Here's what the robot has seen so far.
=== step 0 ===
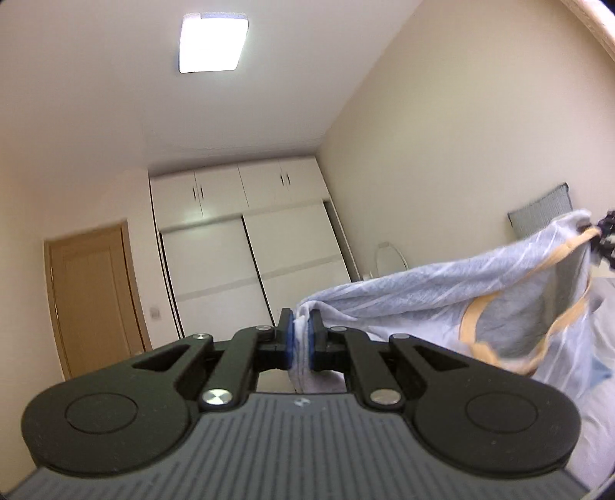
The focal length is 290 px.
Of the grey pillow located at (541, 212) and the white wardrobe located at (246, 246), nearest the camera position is the grey pillow.
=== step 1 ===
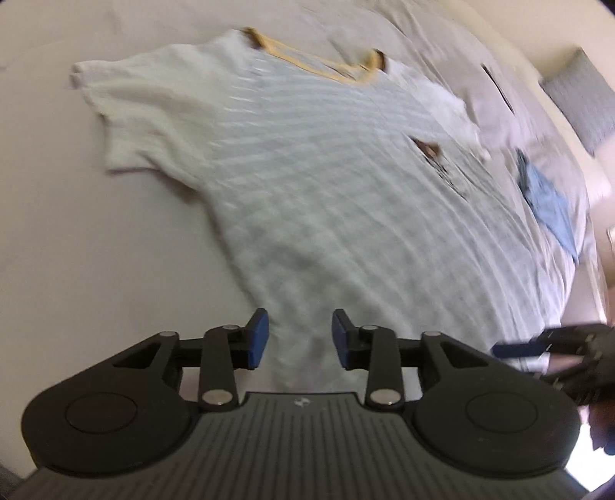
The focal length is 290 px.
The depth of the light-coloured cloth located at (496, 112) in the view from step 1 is 2 ft.
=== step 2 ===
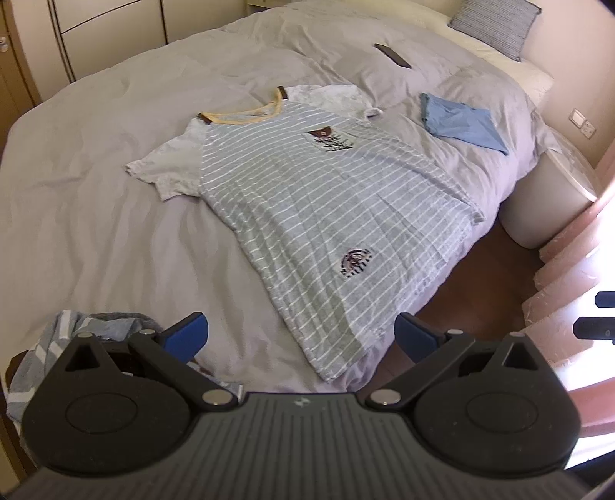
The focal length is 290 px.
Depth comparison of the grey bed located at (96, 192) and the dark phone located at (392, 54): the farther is the dark phone.
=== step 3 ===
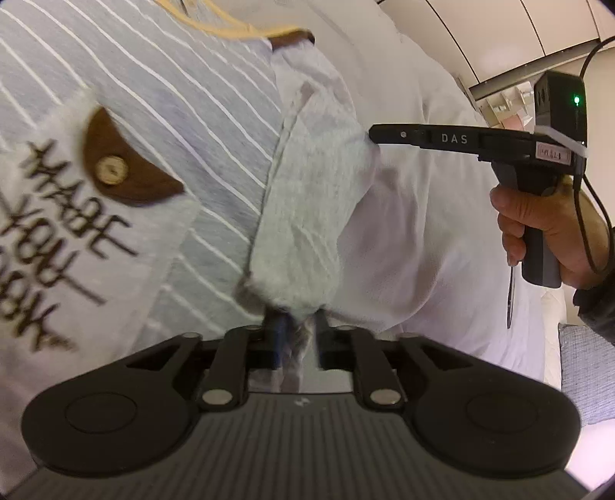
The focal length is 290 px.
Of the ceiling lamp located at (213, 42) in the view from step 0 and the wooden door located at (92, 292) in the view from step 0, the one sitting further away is the wooden door.
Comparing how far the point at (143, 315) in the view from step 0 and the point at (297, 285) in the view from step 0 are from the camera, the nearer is the point at (143, 315) in the view from step 0.
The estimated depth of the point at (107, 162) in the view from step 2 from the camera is 2 ft.
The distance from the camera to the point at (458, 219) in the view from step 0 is 6 ft.
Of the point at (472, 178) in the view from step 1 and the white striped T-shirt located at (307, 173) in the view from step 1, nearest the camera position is the white striped T-shirt located at (307, 173) in the view from step 1.
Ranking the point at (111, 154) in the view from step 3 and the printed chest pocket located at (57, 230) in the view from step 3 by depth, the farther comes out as the point at (111, 154) in the view from step 3.
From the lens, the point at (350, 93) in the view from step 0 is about 8 ft away.
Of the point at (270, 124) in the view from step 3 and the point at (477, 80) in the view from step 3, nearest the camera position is the point at (270, 124) in the view from step 3.
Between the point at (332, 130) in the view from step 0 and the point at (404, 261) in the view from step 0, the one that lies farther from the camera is the point at (332, 130) in the view from step 0.
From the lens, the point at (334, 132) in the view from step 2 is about 2 ft away.
